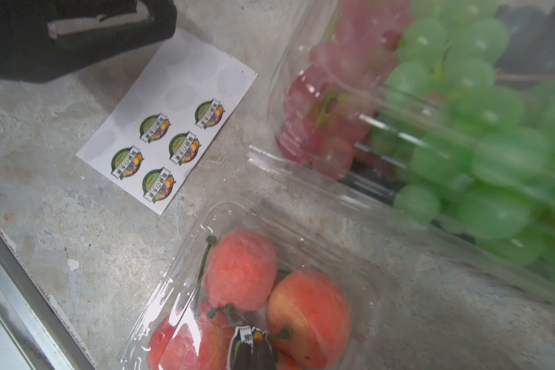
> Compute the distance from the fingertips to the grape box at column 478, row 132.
0.111 m
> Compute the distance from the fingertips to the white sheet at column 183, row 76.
0.178 m
